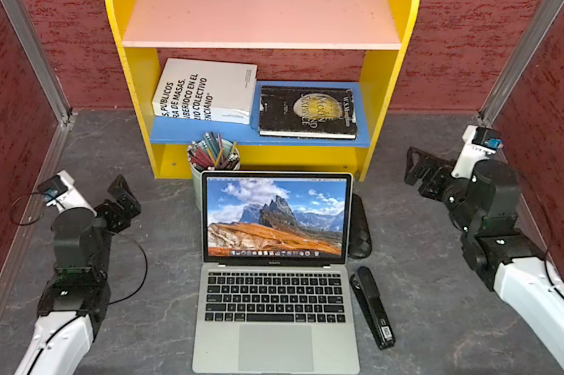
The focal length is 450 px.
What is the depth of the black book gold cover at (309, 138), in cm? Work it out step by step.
Edges: (261, 138), (357, 137)
Physical span ~ 20.9 cm
Apparent span = sqrt((357 - 261)**2 + (138 - 137)**2) = 96 px
Depth = focal length * physical span / apparent span = 450 * 20.9 / 96 = 98.0 cm
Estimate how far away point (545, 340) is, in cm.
51.3
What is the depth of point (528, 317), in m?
0.54
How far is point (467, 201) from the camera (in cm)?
66.0
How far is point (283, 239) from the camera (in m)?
0.93
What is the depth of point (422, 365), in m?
0.82
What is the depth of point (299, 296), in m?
0.90
